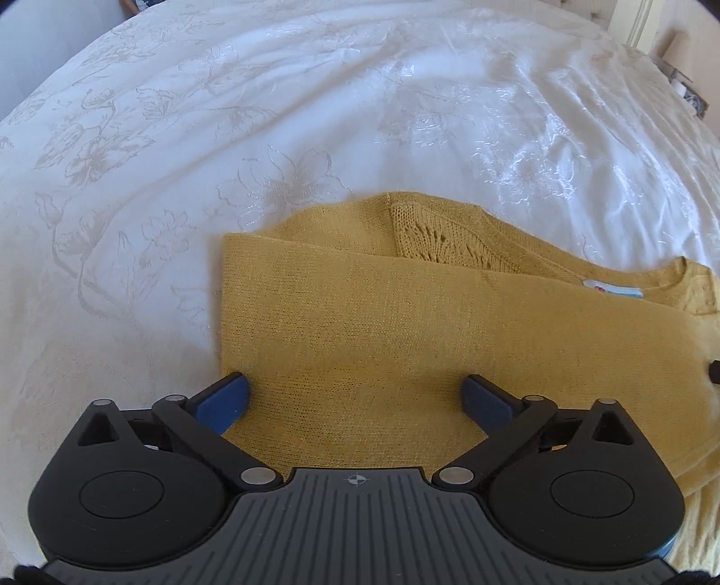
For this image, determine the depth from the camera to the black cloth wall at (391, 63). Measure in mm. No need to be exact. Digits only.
Not in view

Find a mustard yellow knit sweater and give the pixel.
(382, 323)

